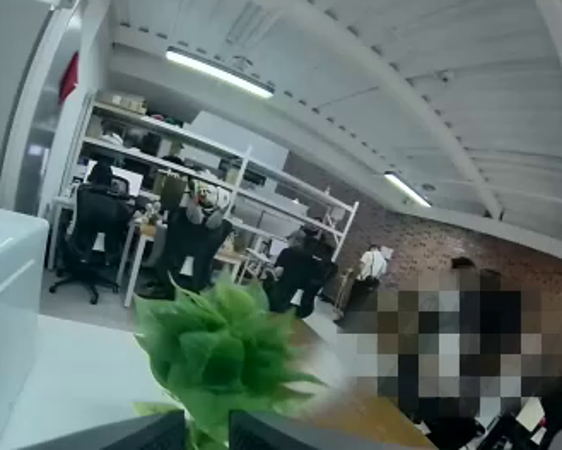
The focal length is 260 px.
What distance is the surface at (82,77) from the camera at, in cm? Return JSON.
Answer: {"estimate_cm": 185.0}
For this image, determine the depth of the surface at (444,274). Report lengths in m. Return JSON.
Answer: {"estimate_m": 4.462}
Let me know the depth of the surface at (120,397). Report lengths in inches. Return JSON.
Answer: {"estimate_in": 11.8}
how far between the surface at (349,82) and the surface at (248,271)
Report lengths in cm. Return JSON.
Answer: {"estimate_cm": 252.9}
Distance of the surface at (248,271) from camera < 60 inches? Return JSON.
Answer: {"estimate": false}
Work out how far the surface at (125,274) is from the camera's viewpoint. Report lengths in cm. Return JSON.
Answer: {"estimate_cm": 244.2}
